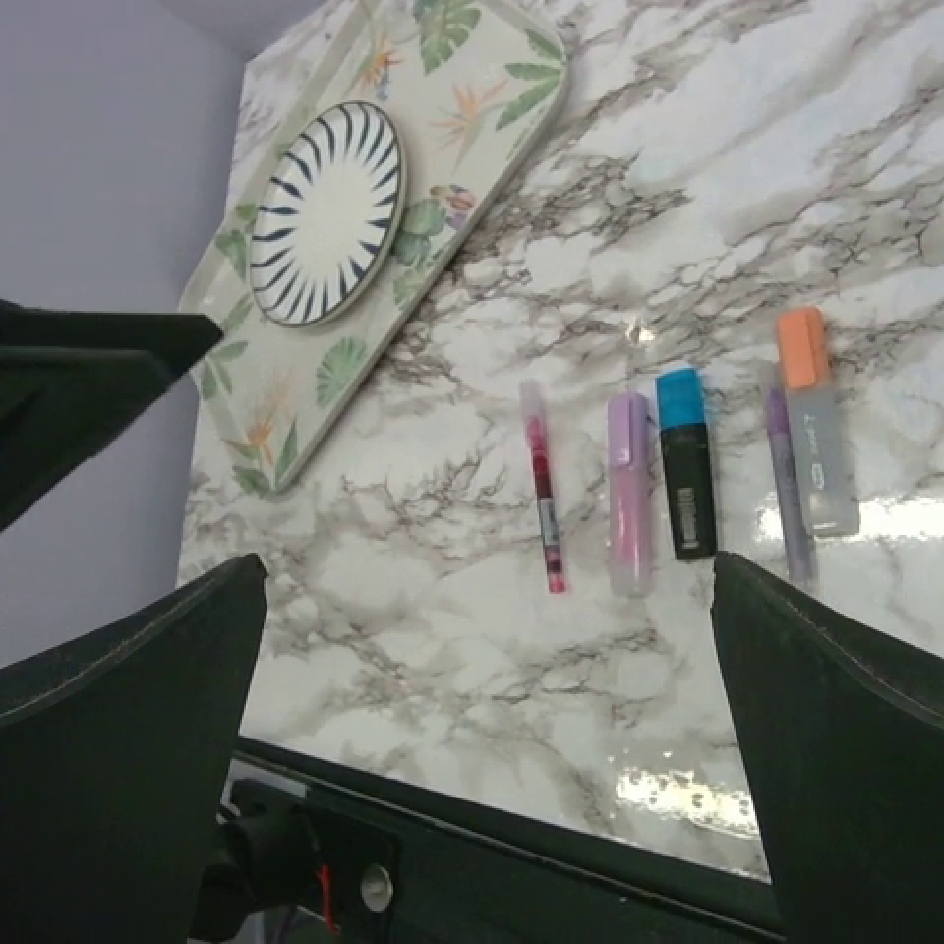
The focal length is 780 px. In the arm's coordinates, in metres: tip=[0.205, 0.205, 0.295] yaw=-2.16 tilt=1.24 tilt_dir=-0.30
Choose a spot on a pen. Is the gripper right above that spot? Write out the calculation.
Pen: pixel (531, 398)
Where the gripper would land: (884, 638)
Gap right in the picture ~ -0.200 m
Gap up in the picture ~ 0.167 m
Picture right, in the arm's axes = (cos(yaw), sin(yaw)) = (cos(-2.16), sin(-2.16)) = (-0.556, -0.831)
Picture up, in the arm's axes = (-sin(yaw), cos(yaw)) = (0.831, -0.556)
Move = gap right * picture right + gap up * picture up = -0.200 * (-0.556, -0.831) + 0.167 * (0.831, -0.556) = (0.250, 0.073) m
New position = tip + move = (0.205, 0.205) + (0.250, 0.073) = (0.455, 0.278) m
Length of the move = sqrt(0.250**2 + 0.073**2) = 0.260 m
Lined up (within 0.02 m)? 0.260 >= 0.02, so no
